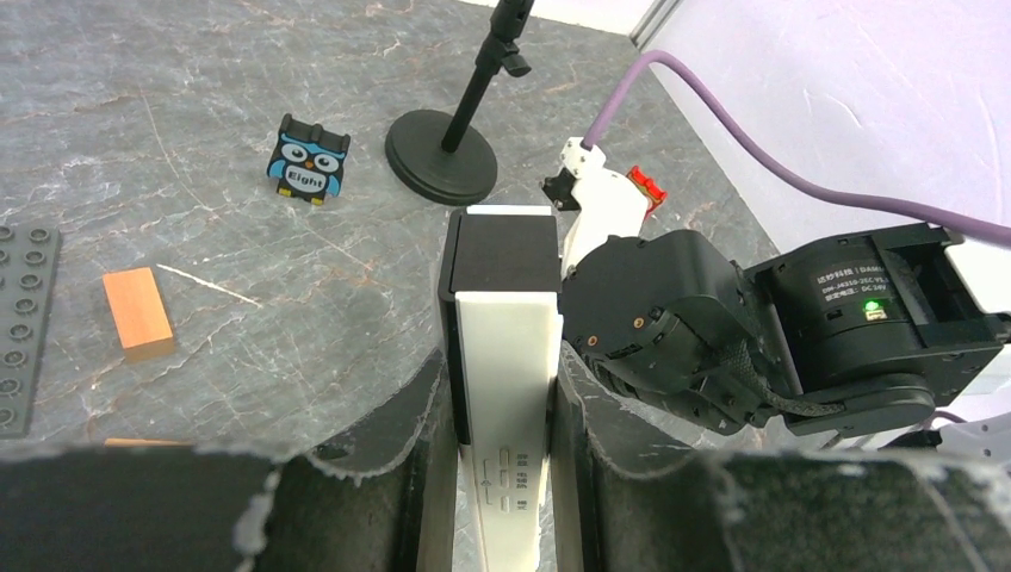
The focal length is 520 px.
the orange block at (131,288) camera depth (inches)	12
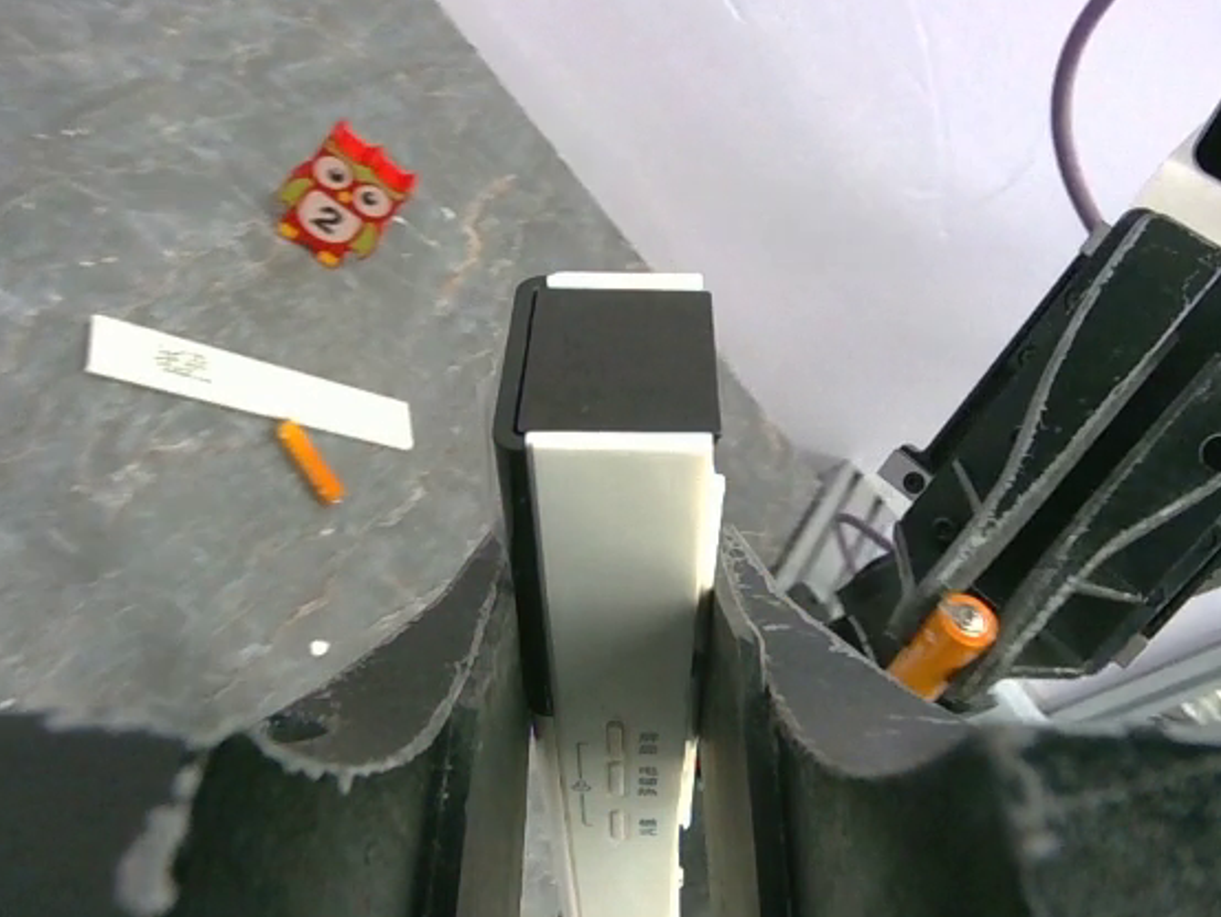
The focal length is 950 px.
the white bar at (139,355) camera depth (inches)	16
